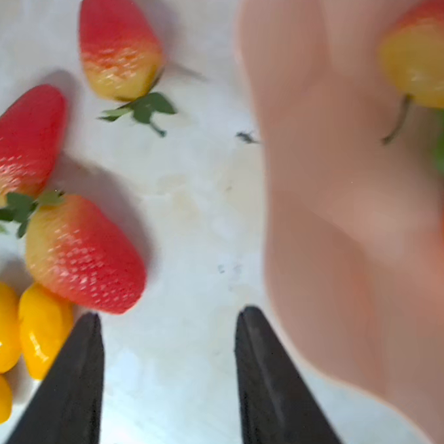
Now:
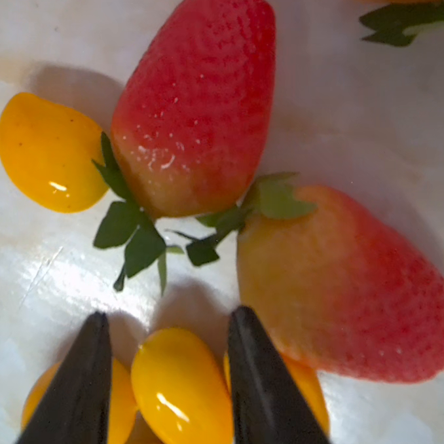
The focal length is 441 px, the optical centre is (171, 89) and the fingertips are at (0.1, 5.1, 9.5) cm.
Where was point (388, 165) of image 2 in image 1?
[127, 192]
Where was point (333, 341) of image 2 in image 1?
[61, 274]
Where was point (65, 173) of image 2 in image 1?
out of view
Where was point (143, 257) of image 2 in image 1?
out of view
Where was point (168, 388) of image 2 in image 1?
out of view
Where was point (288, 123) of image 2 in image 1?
[76, 164]
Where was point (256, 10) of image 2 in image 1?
[56, 100]
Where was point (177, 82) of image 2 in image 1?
[7, 134]
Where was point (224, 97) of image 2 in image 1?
[28, 143]
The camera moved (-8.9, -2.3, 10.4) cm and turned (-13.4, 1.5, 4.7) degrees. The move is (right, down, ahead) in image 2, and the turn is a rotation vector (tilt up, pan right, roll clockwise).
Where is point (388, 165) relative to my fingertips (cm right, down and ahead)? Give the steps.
Match in image 1: (127, 192)
Lens distortion: small
Corrected for the turn = (127, 192) rotated by (13.4, -1.5, -4.7) degrees = (121, 91)
Disparity in x = 121 - 388 = -267 px
Pixels from centre = 121 - 171 = -50 px
Depth = (focal length * move right - pixels from centre * move ahead) / disparity = (441 * (-8.9) - (-50) * 10.4) / (-267) = (-3924.9 - (-520)) / (-267) = -3404.9 / (-267) = 12.8 cm
Right of the camera = (x - centre x) * depth / focal length = (388 - 171) * 12.8 / 441 = 6.3 cm
Down from the camera = (y - centre y) * depth / focal length = (165 - 89) * 12.8 / 441 = 2.2 cm
From the fingertips = (right, down, depth) - fingertips = (6.3, 2.2, 12.8) - (0.1, 5.1, 9.5) = (6.2, -2.9, 3.3) cm
Between the fingers? no
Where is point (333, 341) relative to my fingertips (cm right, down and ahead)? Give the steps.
Match in image 1: (61, 274)
Lens distortion: small
Corrected for the turn = (61, 274) rotated by (13.4, -1.5, -4.7) degrees = (67, 171)
Disparity in x = 67 - 333 = -266 px
Pixels from centre = 67 - 171 = -104 px
Depth = (focal length * move right - pixels from centre * move ahead) / disparity = (441 * (-8.9) - (-104) * 10.4) / (-266) = (-3924.9 - (-1081.6)) / (-266) = -2843.3 / (-266) = 10.7 cm
Right of the camera ~ 4.0 cm
Down from the camera ~ 5.7 cm
From the fingertips = (right, down, depth) - fingertips = (4.0, 5.7, 10.7) - (0.1, 5.1, 9.5) = (3.9, 0.6, 1.2) cm
Between the fingers? maybe
